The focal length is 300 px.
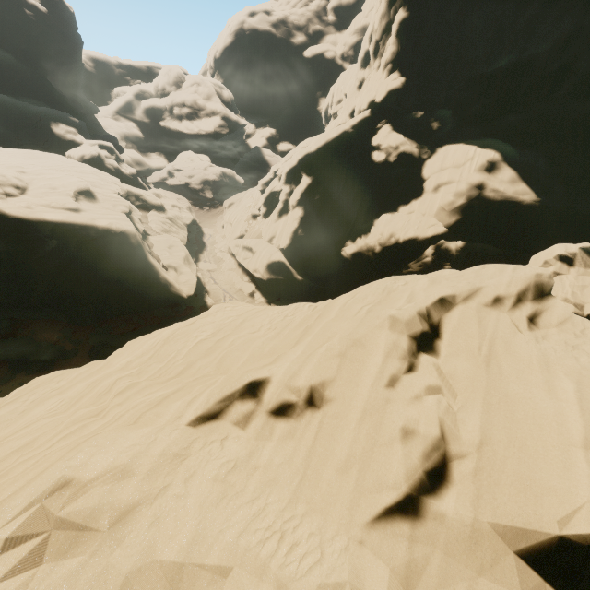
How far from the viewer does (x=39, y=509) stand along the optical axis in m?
5.09

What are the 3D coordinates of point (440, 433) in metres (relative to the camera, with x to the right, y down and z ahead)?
(3.03, 2.89, 6.15)

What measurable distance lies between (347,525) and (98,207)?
33.0 metres

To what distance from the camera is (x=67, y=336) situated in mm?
25844

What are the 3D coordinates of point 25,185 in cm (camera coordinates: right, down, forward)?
(-2359, -956, 2581)

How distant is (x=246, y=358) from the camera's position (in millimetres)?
10492

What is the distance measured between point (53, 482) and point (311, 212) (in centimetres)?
3127

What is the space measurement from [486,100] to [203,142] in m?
68.8

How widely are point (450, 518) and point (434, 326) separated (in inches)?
170

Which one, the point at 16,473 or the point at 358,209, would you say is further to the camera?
the point at 358,209

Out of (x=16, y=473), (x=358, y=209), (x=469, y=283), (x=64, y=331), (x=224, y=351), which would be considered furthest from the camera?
(x=358, y=209)

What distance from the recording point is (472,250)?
2678 cm

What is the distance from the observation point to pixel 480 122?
103 ft

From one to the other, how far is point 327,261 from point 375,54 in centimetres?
2560

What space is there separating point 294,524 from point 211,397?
3274 millimetres

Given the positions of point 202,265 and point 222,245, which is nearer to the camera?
point 202,265

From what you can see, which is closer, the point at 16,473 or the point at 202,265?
the point at 16,473

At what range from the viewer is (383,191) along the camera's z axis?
32.5 meters

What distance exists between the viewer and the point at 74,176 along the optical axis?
97.7 feet

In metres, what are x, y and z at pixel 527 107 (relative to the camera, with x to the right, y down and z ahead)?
(24.40, -19.66, 30.92)

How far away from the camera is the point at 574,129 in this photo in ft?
93.6

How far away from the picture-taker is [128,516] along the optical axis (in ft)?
17.8

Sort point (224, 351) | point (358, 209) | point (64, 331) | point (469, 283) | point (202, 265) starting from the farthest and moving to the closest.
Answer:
1. point (202, 265)
2. point (358, 209)
3. point (64, 331)
4. point (224, 351)
5. point (469, 283)
